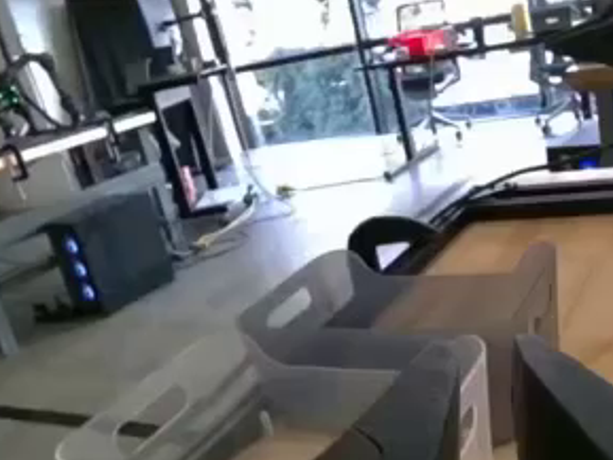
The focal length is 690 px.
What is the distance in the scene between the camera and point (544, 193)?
80.5 centimetres

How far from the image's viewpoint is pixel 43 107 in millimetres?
3916

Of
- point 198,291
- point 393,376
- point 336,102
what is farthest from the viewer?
point 336,102

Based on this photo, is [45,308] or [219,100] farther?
[219,100]

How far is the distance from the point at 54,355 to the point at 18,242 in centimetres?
62.6

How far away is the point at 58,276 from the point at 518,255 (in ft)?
11.592

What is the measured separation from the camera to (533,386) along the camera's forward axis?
0.086m

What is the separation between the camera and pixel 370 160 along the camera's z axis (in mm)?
4885

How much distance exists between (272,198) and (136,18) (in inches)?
56.90

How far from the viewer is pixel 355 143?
4.871 m

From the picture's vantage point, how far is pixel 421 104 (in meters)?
4.590

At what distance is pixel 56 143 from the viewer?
3.569 meters

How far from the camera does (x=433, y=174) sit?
4397 millimetres

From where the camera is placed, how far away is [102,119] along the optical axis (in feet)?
12.787

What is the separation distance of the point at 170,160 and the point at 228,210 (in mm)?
509

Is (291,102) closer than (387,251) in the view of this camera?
No

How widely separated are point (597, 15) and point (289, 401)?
1.368 feet

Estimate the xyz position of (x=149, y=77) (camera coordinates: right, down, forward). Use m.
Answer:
(-0.991, -0.992, 4.706)

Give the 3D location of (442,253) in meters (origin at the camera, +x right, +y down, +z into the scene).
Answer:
(0.148, 0.025, 0.728)

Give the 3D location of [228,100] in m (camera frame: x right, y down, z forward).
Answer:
(-0.527, -0.913, 5.031)

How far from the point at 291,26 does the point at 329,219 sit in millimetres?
1449

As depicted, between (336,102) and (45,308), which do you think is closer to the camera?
(45,308)

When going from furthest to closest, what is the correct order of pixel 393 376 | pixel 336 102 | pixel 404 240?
pixel 336 102 → pixel 404 240 → pixel 393 376
